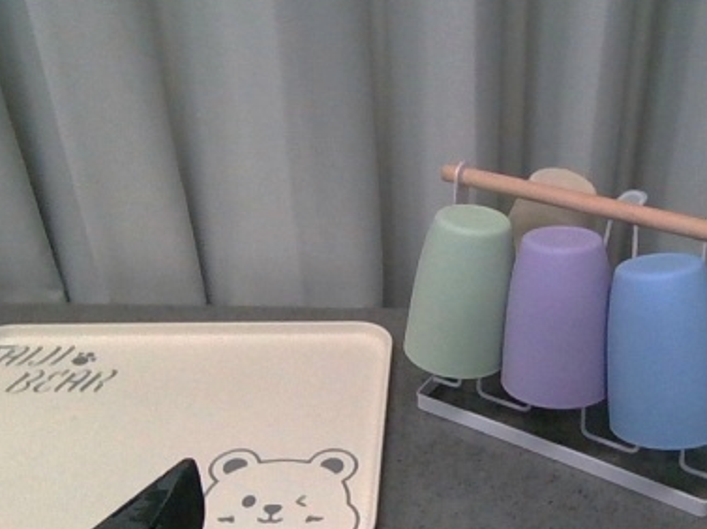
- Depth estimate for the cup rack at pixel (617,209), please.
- about 48.2 cm
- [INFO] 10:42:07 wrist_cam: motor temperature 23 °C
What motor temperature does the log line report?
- 23 °C
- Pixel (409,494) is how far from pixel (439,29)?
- about 36.7 cm
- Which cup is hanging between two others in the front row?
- The purple cup is between the green cup and the blue cup.
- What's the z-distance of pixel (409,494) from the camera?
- about 49.8 cm
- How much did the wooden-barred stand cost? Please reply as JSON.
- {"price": null, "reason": "The photo doesn't show what the stand cost."}
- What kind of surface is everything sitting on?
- Everything sits on a dark grey, slightly mottled flat surface.
